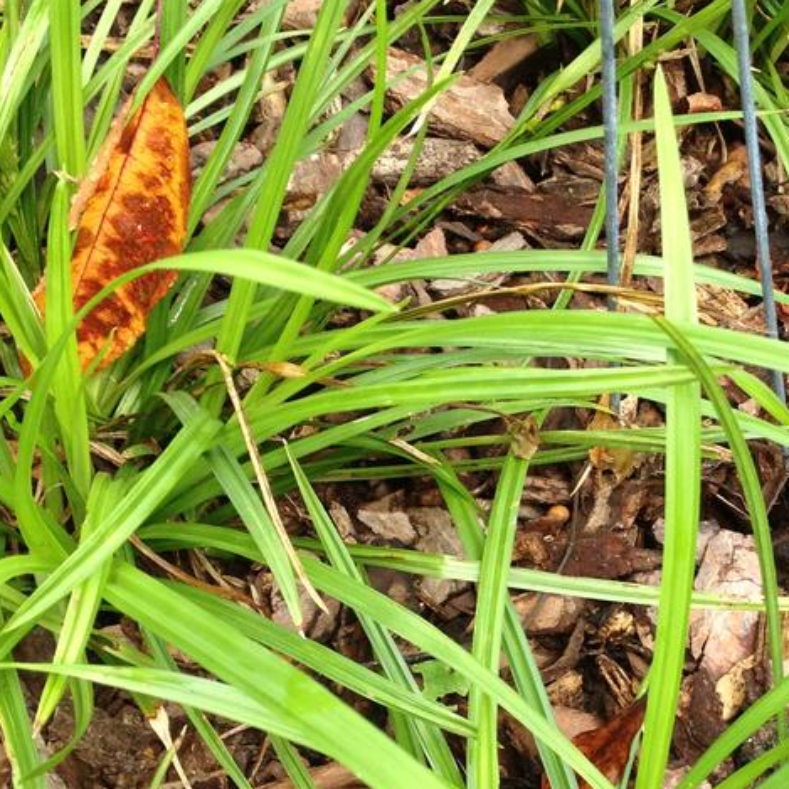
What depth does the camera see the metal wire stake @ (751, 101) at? About 50.5 cm
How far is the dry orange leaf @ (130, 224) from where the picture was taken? About 47.8 cm
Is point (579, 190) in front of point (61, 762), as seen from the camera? No
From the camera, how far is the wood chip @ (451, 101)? About 57.8 cm
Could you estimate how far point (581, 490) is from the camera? About 52.7 cm
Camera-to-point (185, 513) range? About 48.3 cm
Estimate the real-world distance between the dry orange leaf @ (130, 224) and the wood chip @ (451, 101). About 12.7 cm
